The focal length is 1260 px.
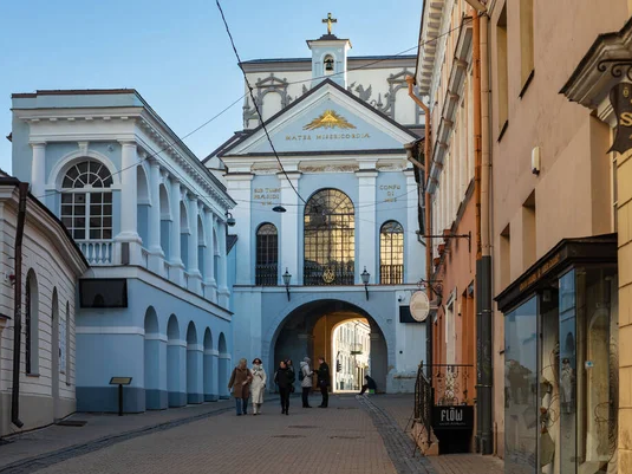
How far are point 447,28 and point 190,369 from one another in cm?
1892

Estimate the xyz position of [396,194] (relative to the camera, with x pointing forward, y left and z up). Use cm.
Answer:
(5394, -343, 182)

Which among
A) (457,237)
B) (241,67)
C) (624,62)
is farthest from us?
(241,67)

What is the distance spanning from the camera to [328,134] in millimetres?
54435

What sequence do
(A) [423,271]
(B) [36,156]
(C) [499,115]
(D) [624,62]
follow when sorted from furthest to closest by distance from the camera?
(A) [423,271]
(B) [36,156]
(C) [499,115]
(D) [624,62]

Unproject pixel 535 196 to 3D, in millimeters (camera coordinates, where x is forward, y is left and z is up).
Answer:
(12990, -2264, 414)

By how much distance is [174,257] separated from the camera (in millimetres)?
40350

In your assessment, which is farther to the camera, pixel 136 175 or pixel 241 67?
pixel 241 67

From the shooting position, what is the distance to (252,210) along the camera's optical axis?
5493 cm

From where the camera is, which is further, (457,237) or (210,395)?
(210,395)

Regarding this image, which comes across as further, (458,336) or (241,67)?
(241,67)

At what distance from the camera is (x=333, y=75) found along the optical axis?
60308mm

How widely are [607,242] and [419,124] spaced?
52472 millimetres

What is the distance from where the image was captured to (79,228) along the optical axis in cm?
3521

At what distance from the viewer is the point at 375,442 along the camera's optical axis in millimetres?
21196

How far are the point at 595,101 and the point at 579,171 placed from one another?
1.51 metres

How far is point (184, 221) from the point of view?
141ft

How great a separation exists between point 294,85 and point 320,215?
12.5 m

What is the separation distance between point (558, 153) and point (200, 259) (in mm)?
35921

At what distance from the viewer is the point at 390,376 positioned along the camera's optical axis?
53102mm

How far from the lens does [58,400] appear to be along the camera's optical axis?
28672 mm

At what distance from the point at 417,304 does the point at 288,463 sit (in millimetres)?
8758

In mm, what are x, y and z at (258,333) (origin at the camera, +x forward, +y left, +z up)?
(53959, 2473, -4138)
